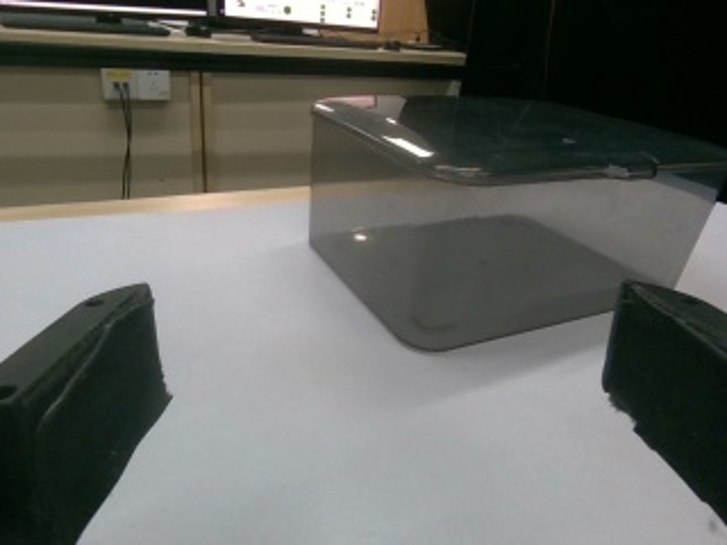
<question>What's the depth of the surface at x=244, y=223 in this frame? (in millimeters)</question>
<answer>392 millimeters.</answer>
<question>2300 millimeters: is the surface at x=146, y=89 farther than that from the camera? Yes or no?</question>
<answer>No.</answer>
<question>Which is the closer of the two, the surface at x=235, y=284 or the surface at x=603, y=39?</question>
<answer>The surface at x=235, y=284.</answer>
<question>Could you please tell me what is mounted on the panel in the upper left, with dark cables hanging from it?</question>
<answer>It is a wall power socket with cables plugged into it.</answer>
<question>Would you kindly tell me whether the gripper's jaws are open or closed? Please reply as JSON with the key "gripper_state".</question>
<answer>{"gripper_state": "open"}</answer>
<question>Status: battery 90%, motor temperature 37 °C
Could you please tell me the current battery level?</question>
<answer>The battery level is 90%.</answer>
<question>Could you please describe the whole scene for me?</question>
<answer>A see-through, smoky grey container with a dark, glossy top rests on a pale tabletop, with a black gripper jaw on either side of the view. Behind it is another desk with lit screens on top and beige panels below.</answer>
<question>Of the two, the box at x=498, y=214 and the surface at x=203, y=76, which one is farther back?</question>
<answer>The surface at x=203, y=76.</answer>
